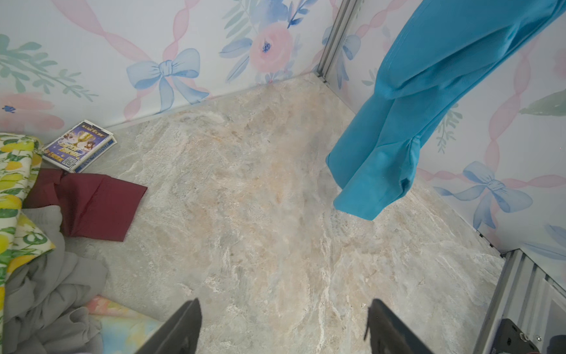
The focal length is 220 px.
(1) Checking: how far is the spot at [180, 205] from my camera right now?
(A) 8.8 inches
(B) 5.1 inches
(C) 2.9 inches
(D) 15.2 inches
Solution: D
(2) From this vantage point, how far off is the spot at [163, 129]?
(A) 18.1 inches
(B) 8.3 inches
(C) 39.6 inches
(D) 86.4 inches
Solution: A
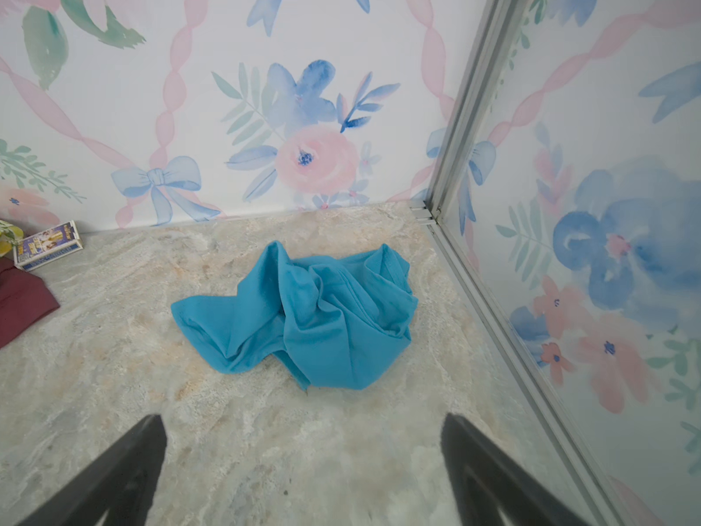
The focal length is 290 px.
(3) Checking: how far is the spot at [557, 148] from my camera right now?
(A) 8.6 inches
(B) 26.6 inches
(C) 4.9 inches
(D) 15.1 inches
Solution: D
(4) From this vantage point, how far off is the spot at [223, 193]?
(A) 19.6 inches
(B) 36.7 inches
(C) 68.6 inches
Solution: A
